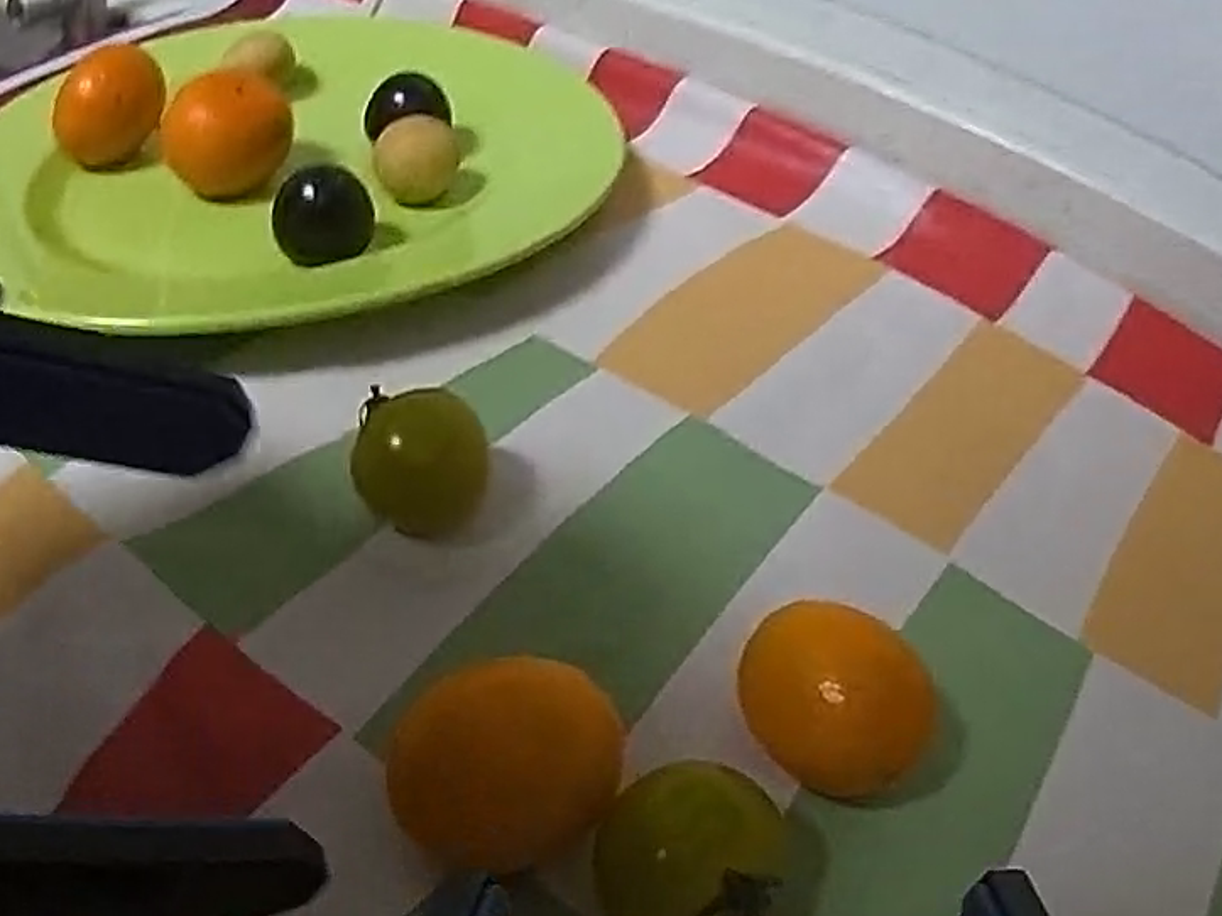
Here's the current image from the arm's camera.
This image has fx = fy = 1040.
[request] Give me the width of the orange seen at 837,700, please. In inches, please.
[reply] 1.4
[request] how far away is the green fruit seen at 687,859 from the camera in this shot
In inches, please.
[reply] 5.7
